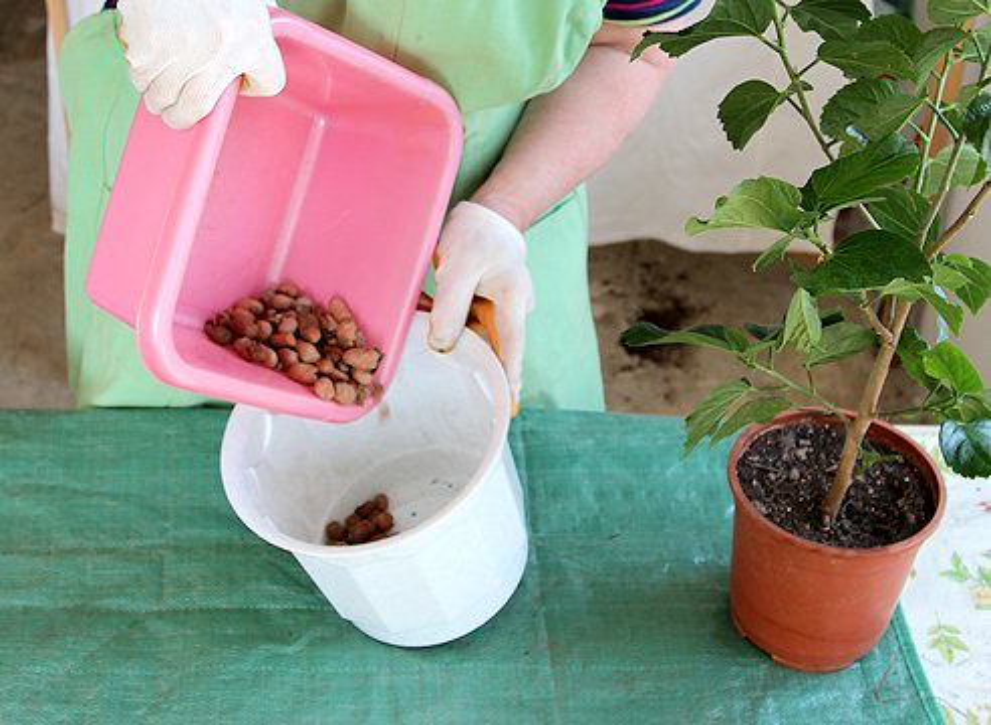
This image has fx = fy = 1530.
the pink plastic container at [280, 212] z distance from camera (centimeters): 110
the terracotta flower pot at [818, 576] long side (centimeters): 17
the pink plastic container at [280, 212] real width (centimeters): 25
